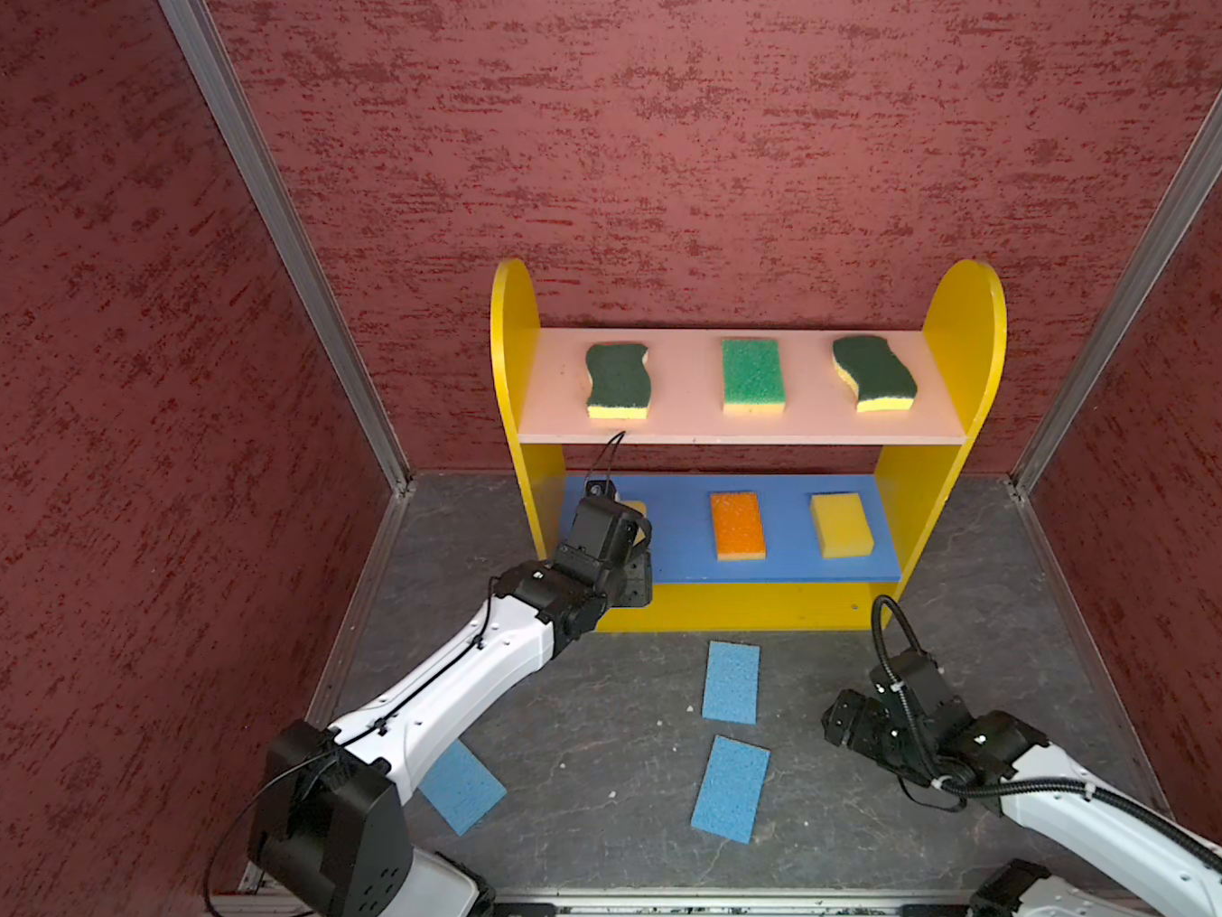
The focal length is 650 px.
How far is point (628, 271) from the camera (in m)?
0.947
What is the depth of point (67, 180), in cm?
59.6
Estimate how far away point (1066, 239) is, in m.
0.917
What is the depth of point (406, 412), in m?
1.167
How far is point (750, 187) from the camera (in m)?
0.853
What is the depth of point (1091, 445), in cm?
108.7
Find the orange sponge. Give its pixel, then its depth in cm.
(738, 520), 95.9 cm
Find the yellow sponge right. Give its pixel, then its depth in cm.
(844, 529), 94.1 cm
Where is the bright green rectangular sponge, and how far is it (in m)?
(753, 383), 0.732 m
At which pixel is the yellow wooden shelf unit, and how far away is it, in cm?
(513, 303), 65.2 cm
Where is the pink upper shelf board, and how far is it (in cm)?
(685, 368), 77.7 cm
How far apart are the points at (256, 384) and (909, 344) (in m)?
0.846
